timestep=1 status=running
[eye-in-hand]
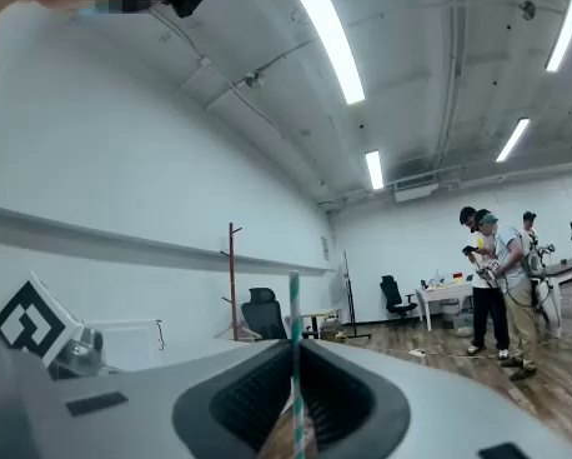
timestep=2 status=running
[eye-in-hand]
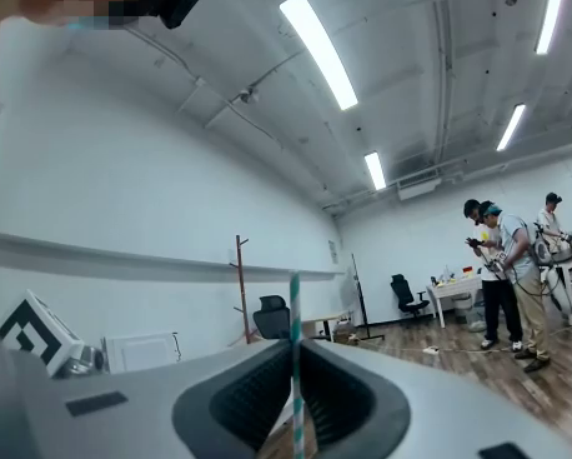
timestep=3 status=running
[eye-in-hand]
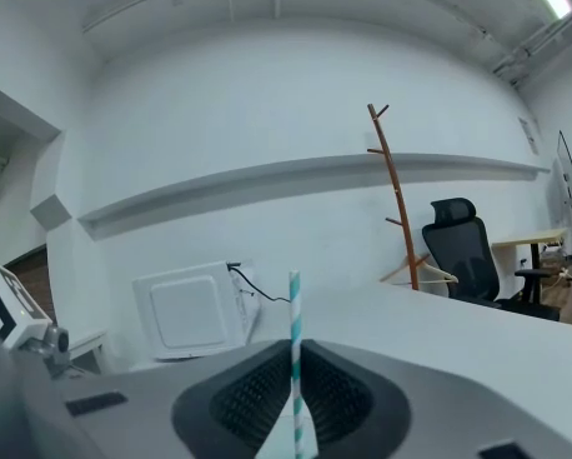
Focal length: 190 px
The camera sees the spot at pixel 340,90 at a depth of 4 ft.
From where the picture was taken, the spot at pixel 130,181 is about 3 ft away.
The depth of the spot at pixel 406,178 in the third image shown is 4 ft.
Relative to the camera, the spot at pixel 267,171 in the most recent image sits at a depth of 3 ft.
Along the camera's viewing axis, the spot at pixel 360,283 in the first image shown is 14 ft out.
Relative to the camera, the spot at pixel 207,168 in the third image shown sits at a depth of 3 ft.
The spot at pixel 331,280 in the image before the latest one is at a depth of 13 ft.
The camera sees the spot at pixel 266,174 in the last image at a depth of 4 ft.
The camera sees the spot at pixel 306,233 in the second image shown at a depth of 11 ft.
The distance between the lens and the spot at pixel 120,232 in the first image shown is 3 ft.
